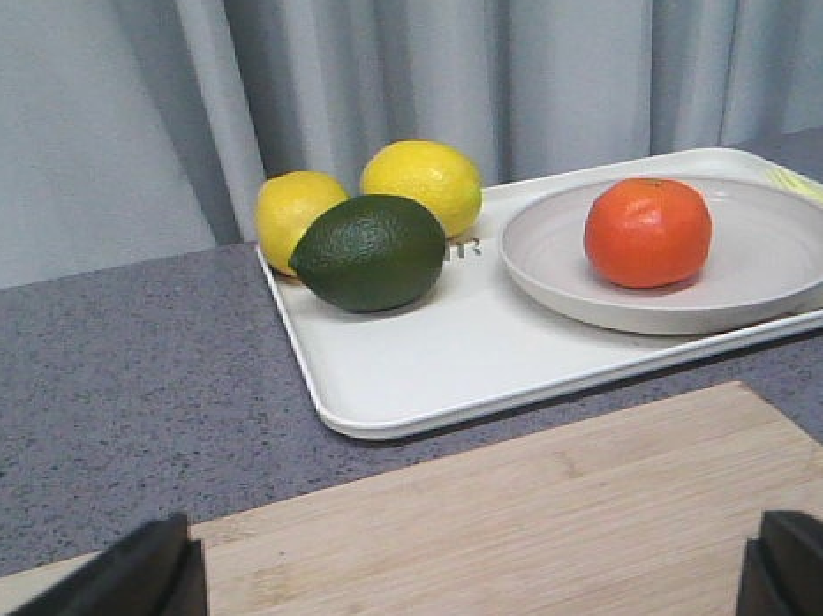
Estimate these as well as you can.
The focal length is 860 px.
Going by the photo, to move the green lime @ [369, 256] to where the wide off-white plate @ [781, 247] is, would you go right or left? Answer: right
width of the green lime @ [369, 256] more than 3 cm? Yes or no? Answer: yes
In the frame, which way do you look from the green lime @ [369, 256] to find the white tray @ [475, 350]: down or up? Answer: down
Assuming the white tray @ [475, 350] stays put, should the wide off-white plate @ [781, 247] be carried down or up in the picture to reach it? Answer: down
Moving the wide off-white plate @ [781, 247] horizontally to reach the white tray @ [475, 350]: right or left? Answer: left
